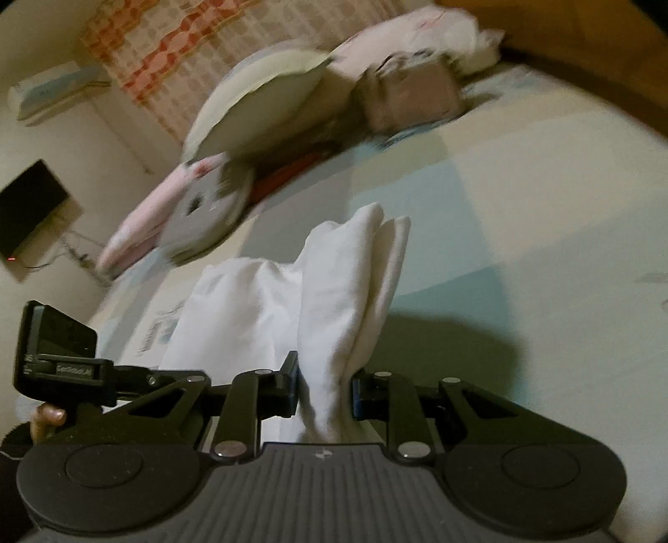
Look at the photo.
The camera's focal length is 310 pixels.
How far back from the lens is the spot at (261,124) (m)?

0.657 metres

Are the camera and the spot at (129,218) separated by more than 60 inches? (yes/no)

no

